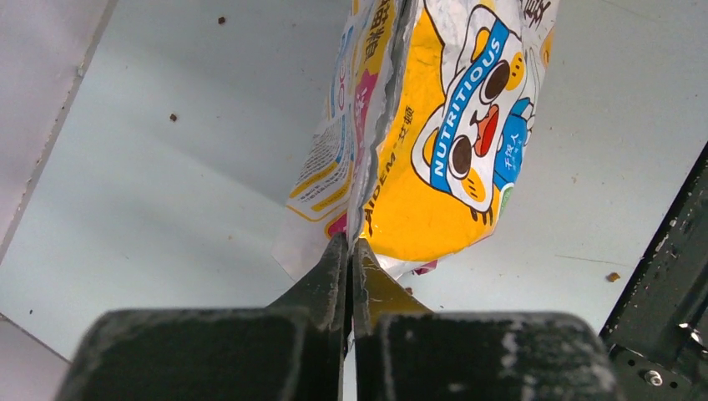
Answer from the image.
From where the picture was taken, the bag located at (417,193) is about 18.5 centimetres away.
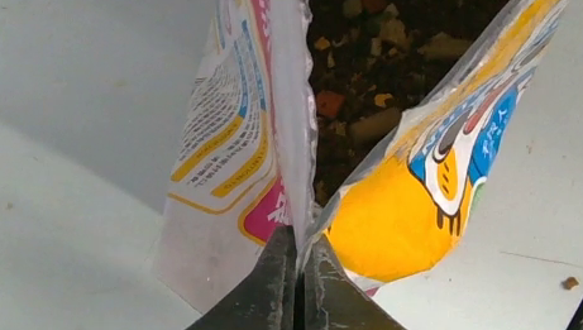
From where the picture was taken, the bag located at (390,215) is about 18.8 centimetres away.
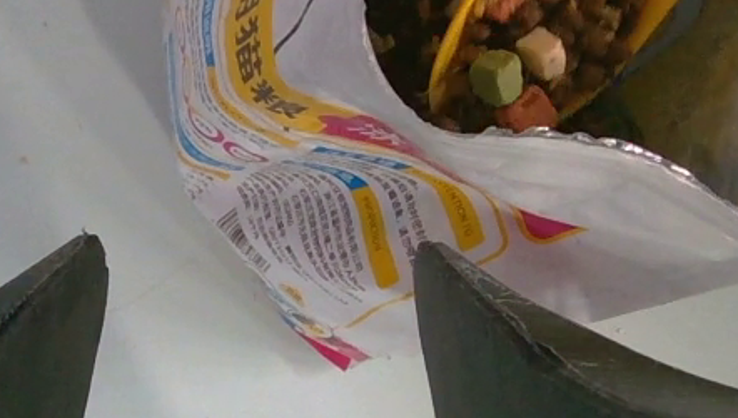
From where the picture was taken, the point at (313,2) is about 16.0 centimetres away.
